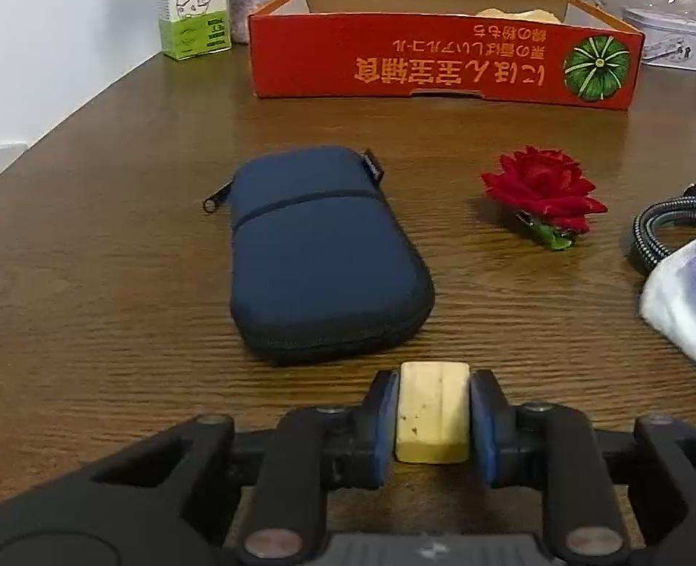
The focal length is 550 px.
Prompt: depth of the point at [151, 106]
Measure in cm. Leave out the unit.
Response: 44.9

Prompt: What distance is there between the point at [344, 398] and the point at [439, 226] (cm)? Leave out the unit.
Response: 11.7

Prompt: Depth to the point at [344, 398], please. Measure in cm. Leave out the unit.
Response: 18.2

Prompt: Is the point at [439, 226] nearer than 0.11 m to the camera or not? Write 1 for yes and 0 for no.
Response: 0

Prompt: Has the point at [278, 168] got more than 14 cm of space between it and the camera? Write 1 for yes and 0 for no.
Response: 1

